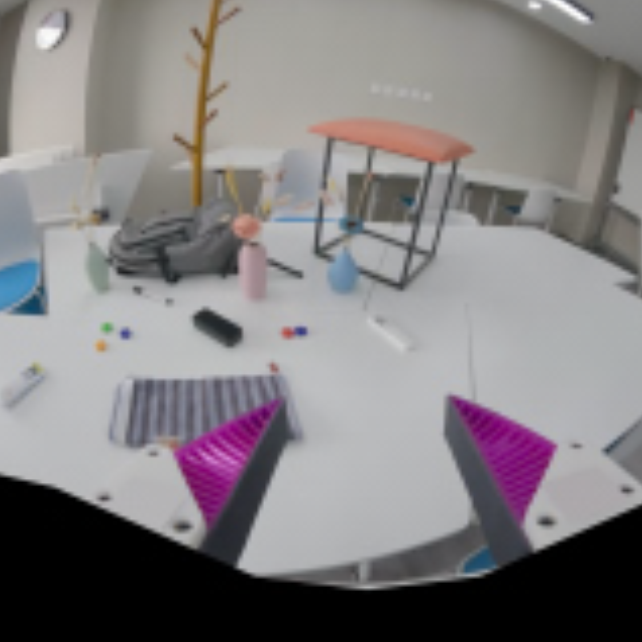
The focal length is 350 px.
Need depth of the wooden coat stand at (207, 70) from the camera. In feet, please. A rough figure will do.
4 ft
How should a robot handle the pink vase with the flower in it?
Grip it gently and keep it upright.
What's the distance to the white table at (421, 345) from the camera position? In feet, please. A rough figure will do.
3 ft
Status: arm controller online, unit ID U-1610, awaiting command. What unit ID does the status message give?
The unit ID is U-1610.
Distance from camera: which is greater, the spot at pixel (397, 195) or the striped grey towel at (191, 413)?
the spot at pixel (397, 195)
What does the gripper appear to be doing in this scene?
It seems to be getting ready to handle something on the cluttered table.
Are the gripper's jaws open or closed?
The gripper's jaws are open.
